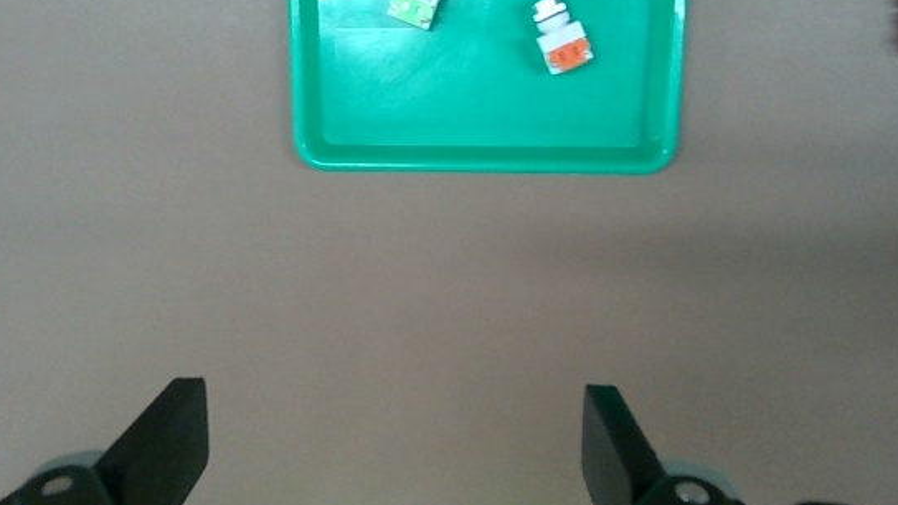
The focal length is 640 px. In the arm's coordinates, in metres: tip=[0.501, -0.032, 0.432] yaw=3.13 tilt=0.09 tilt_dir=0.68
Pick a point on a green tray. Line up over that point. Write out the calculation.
Green tray: pixel (458, 94)
Going straight down, the gripper lands at: (456, 179)
Gap right in the picture ≈ 0.003 m
Gap up in the picture ≈ 0.079 m
Picture right, in the arm's axes = (cos(yaw), sin(yaw)) = (cos(3.13), sin(3.13)) = (-1.000, 0.012)
Picture up, in the arm's axes = (-sin(yaw), cos(yaw)) = (-0.012, -1.000)
Move = gap right * picture right + gap up * picture up = 0.003 * (-1.000, 0.012) + 0.079 * (-0.012, -1.000) = (-0.004, -0.079) m
New position = tip + move = (0.501, -0.032) + (-0.004, -0.079) = (0.497, -0.111) m
Length of the move = sqrt((-0.004)^2 + (-0.079)^2) = 0.079 m
Already lined up (within 0.02 m)? 0.079 >= 0.02, so no
